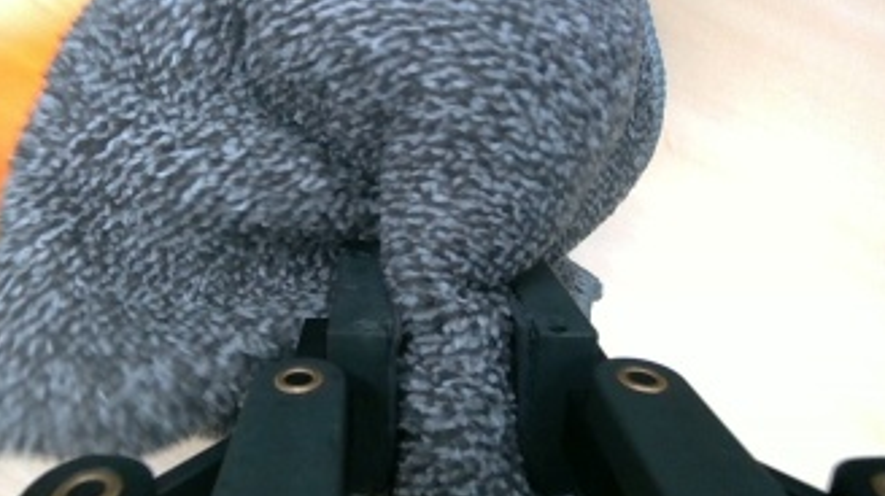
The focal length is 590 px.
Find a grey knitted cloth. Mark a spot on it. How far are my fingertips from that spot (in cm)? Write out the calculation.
Where the fingertips would meet: at (431, 281), depth ≈ 11.2 cm
Grey knitted cloth: at (327, 82), depth ≈ 8.1 cm
Ahead = object depth − fingertip depth = 8.1 − 11.2 = -3.1 cm
Right of the fingertips ≈ -1.7 cm
Down from the fingertips ≈ -2.9 cm
Straight-line distance = √(ahead² + right² + down²) = √((-3.1)² + (-1.7)² + (-2.9)²) = 4.6 cm
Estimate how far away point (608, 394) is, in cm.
6.6
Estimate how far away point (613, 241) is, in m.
0.238
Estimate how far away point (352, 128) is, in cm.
8.3
